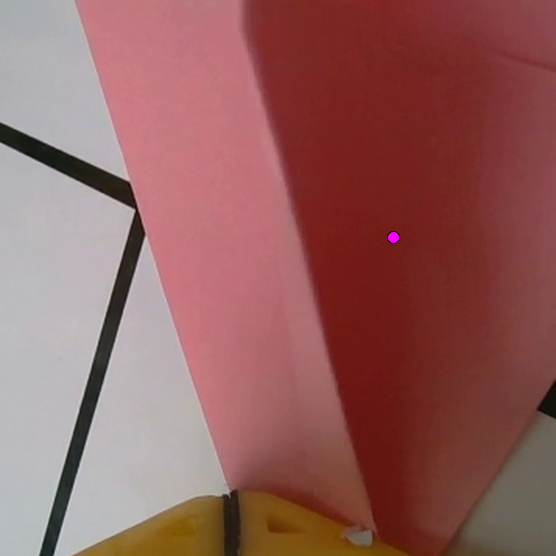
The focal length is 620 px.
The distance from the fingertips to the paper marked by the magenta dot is 50 millimetres.
